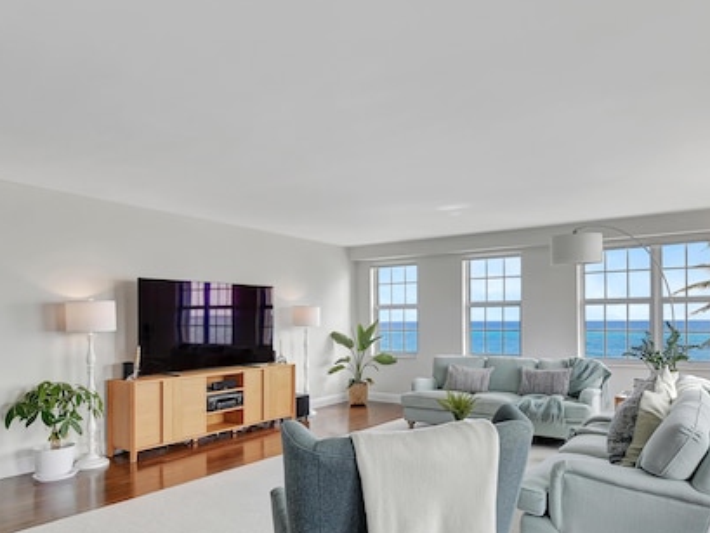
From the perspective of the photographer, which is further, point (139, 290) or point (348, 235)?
point (348, 235)

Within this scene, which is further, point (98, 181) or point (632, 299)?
point (632, 299)

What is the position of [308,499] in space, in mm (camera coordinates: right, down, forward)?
(-122, 635, 1411)

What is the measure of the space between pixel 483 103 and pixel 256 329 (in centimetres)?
439

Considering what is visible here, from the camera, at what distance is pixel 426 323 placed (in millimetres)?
7552

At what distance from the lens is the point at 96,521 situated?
3421mm

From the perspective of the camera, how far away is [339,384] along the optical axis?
7.82 m

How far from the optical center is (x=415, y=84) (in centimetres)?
257

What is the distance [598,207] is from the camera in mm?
5105

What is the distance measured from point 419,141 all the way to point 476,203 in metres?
1.89

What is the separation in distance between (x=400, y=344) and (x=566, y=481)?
5.70 metres

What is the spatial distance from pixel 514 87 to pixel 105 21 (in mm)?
1744

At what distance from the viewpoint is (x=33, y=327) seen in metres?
4.89

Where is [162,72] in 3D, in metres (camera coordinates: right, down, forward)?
(-0.85, -0.87, 2.60)

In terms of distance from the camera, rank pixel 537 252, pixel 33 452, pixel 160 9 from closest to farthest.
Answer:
pixel 160 9, pixel 33 452, pixel 537 252

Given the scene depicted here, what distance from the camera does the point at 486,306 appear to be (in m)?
7.04

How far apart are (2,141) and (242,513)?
2.79m

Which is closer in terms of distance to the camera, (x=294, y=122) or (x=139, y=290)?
(x=294, y=122)

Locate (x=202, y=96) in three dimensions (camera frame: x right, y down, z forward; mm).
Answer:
(-745, -850, 2849)

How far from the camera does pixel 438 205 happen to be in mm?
5199

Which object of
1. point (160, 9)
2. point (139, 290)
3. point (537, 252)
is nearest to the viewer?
point (160, 9)

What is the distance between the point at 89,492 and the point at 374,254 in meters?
4.85

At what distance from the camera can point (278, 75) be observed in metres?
2.57
